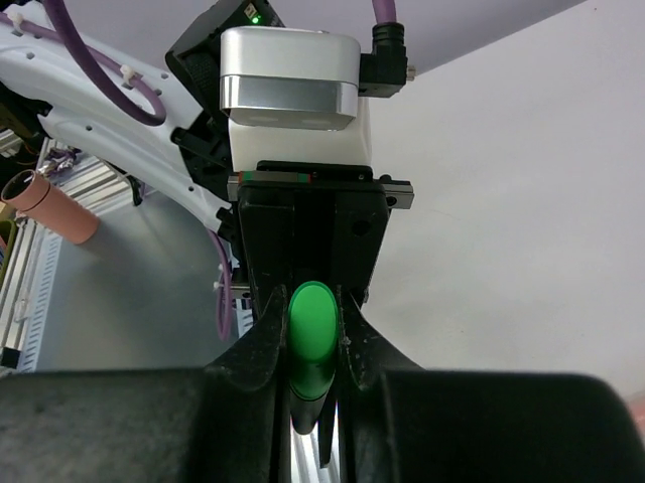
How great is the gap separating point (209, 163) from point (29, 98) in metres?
0.196

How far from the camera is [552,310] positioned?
0.397 metres

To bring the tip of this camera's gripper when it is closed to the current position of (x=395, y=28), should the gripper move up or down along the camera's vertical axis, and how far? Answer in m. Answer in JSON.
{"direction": "up", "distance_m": 0.090}

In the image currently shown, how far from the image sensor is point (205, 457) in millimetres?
30

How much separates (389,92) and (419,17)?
1.973 feet

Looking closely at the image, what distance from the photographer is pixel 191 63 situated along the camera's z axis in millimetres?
199

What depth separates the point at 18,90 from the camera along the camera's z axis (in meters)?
0.331

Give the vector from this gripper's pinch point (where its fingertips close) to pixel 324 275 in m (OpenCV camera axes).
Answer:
(0.003, -0.006, 0.032)

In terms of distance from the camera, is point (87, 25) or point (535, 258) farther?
point (87, 25)

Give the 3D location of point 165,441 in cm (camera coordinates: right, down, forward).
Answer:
(-1.2, 1.6, 3.1)

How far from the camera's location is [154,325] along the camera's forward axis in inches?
22.11

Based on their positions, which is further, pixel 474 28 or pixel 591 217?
pixel 474 28

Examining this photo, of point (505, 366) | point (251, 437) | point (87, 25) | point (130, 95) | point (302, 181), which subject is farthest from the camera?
point (87, 25)

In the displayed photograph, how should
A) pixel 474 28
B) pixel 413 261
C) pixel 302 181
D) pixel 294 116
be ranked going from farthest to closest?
pixel 474 28, pixel 413 261, pixel 302 181, pixel 294 116

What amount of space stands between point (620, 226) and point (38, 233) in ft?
3.118

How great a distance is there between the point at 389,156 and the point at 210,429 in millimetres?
571

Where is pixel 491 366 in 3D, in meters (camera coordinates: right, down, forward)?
(0.170, 0.124, 0.390)

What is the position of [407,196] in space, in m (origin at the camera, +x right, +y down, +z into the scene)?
(0.038, -0.020, 0.172)

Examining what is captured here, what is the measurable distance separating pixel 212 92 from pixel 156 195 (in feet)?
1.824

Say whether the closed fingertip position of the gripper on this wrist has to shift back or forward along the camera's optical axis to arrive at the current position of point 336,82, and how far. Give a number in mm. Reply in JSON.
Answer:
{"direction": "back", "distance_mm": 33}

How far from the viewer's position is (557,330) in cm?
38.6

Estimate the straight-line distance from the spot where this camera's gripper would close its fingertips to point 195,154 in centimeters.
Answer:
18.2

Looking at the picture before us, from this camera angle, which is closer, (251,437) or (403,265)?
(251,437)

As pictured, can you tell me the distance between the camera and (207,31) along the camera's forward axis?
0.629 feet

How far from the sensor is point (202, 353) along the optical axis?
20.16 inches

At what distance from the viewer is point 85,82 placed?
290mm

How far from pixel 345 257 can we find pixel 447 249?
0.336 m
